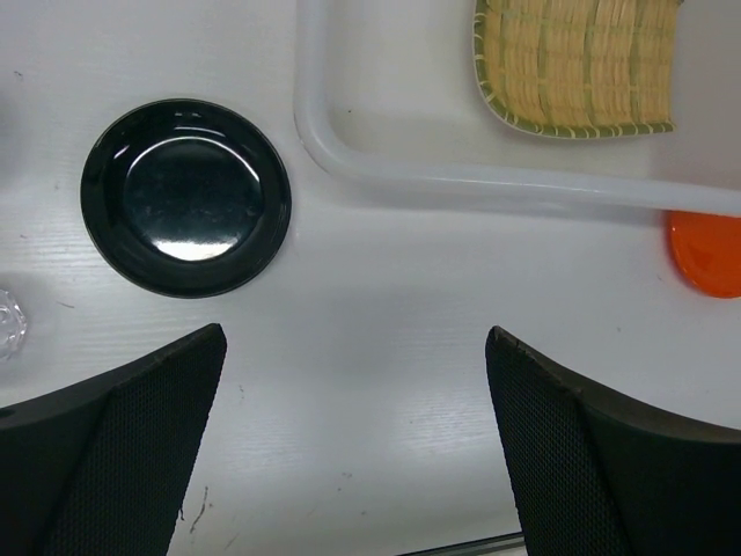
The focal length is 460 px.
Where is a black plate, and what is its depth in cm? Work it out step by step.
Position in the image: (186, 191)
Opposite edges: (81, 198), (290, 198)
Span in the image = 290 - 81 = 209 px
True span ≈ 14.9 cm
Depth = focal length · true span / span in the image = 460 · 14.9 / 209 = 32.8 cm
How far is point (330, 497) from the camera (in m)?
0.398
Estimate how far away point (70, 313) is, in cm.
34.0
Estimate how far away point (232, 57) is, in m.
0.357
